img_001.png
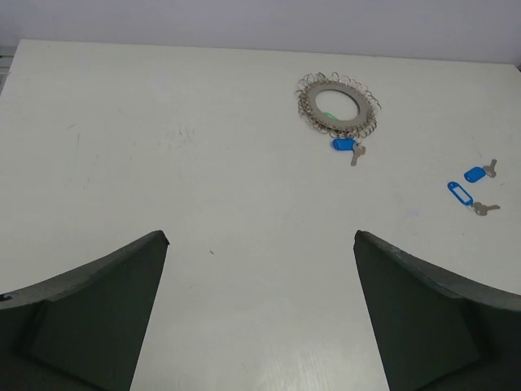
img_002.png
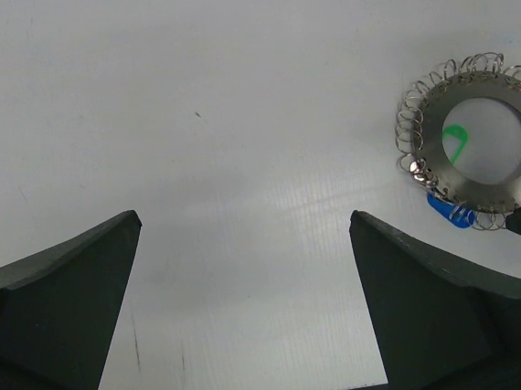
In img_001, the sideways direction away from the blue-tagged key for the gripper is left.
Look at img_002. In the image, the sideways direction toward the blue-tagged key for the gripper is right.
